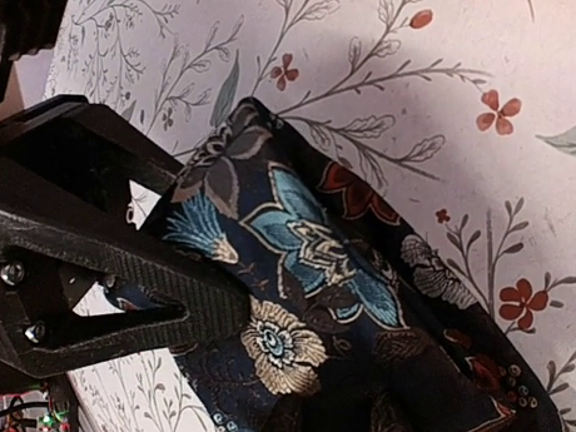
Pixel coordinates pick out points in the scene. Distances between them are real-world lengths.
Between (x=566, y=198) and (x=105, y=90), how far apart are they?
0.973 feet

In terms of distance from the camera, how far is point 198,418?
19.9 cm

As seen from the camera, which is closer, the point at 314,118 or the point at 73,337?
the point at 73,337

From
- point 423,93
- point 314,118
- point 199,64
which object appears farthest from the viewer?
point 199,64

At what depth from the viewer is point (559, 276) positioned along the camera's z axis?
0.289ft

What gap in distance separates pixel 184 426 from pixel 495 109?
21.0 centimetres

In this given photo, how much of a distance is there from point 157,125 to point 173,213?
13.8 centimetres

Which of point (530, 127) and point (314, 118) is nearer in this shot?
point (530, 127)

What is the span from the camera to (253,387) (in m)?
0.103

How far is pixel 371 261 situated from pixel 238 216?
30 millimetres

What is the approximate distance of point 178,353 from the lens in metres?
0.118

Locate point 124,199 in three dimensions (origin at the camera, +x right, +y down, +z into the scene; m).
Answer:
(-0.057, -0.005, 0.141)

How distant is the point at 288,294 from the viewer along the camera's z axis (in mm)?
93

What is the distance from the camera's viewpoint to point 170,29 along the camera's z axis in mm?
220

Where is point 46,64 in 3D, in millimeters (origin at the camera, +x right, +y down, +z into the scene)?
(-328, -195, 487)

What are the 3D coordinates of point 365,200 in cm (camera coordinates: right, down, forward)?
(2.1, -0.4, 11.5)

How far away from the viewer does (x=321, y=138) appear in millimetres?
141

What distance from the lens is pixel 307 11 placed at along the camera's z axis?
0.147 meters

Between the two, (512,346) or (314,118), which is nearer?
(512,346)

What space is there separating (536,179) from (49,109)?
15.7 cm

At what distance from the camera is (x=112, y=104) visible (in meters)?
0.276

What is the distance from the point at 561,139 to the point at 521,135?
0.011 m

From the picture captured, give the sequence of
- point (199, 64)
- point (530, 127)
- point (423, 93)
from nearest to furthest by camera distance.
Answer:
point (530, 127)
point (423, 93)
point (199, 64)
